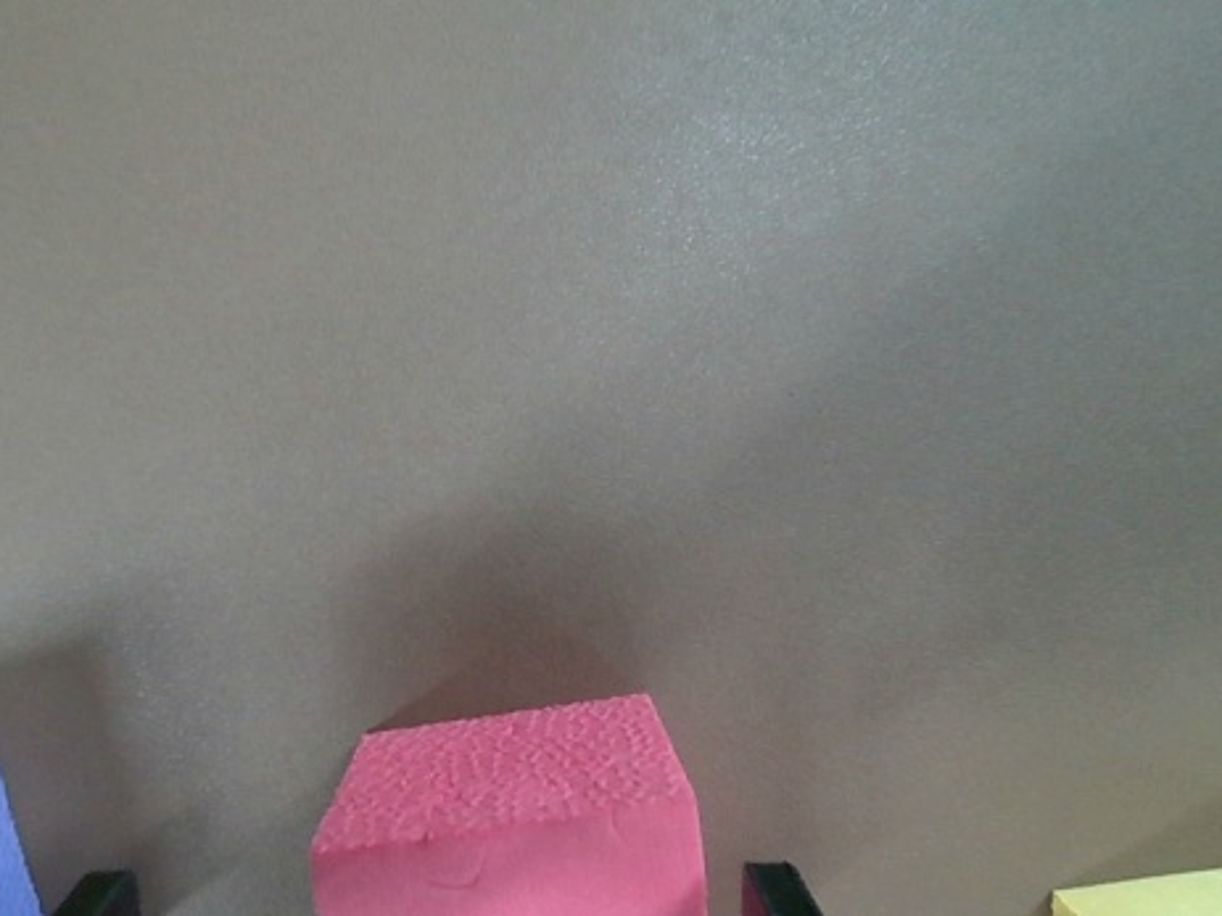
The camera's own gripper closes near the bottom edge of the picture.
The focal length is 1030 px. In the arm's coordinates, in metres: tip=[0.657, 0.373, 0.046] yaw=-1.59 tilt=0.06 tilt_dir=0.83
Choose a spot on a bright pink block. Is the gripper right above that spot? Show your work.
Bright pink block: at (508, 864)
Going straight down, the gripper lands at: (443, 885)
Gap right in the picture ≈ 0.012 m
Gap up in the picture ≈ 0.009 m
Picture right, in the arm's axes = (cos(yaw), sin(yaw)) = (cos(-1.59), sin(-1.59)) = (-0.019, -1.000)
Picture up, in the arm's axes = (-sin(yaw), cos(yaw)) = (1.000, -0.019)
Move = gap right × picture right + gap up × picture up = 0.012 × (-0.019, -1.000) + 0.009 × (1.000, -0.019) = (0.009, -0.012) m
Goal = tip + move = (0.657, 0.373) + (0.009, -0.012) = (0.666, 0.361) m
Length of the move = √(0.009² + (-0.012)²) = 0.015 m
Lined up (within 0.02 m)? 0.015 < 0.02, so yes
